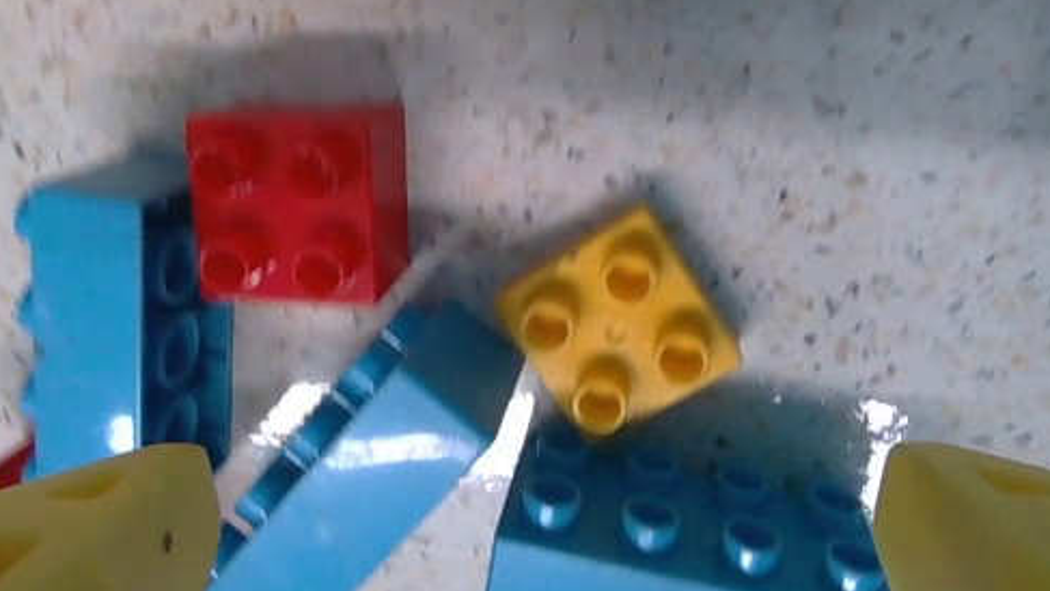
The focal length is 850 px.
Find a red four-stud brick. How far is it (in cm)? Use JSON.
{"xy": [296, 203], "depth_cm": 13.6}
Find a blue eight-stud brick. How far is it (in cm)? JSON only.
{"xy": [701, 553], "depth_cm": 13.4}
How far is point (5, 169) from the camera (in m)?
0.165
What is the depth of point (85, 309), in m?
0.133
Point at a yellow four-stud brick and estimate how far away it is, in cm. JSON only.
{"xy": [617, 318], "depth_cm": 14.3}
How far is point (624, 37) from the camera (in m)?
0.143
